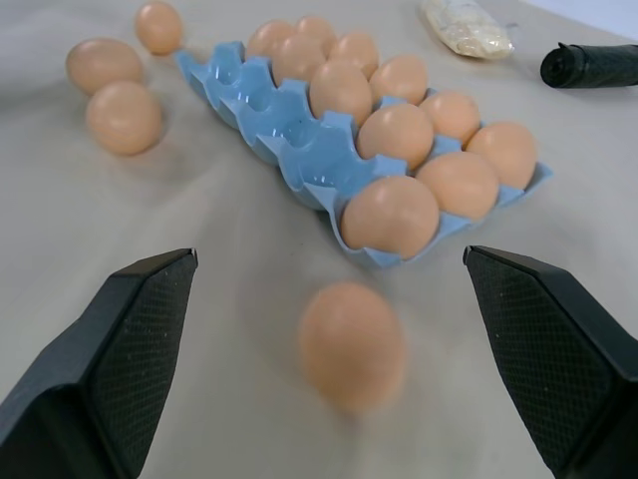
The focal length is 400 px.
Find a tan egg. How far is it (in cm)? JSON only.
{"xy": [391, 217], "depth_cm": 17.4}
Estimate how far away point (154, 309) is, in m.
0.075
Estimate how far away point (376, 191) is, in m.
0.176
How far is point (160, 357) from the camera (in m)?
0.078
